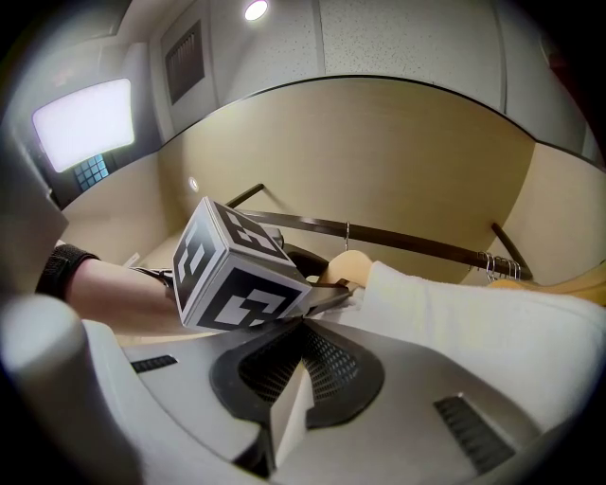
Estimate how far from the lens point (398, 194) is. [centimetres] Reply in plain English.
Looking through the camera, point (398, 194) is about 32.8 centimetres away.
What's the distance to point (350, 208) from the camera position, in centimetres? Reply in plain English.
From where the picture was taken, point (350, 208) is about 41.4 centimetres away.
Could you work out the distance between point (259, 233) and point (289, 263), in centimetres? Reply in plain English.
The estimated distance from point (289, 263) to point (259, 233) is 3.2 centimetres.
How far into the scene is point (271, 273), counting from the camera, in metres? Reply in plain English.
From the viewpoint of this photo, point (271, 273) is 0.069 metres away.
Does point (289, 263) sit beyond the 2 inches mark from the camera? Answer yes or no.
Yes.
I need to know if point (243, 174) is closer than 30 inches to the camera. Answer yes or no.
Yes.
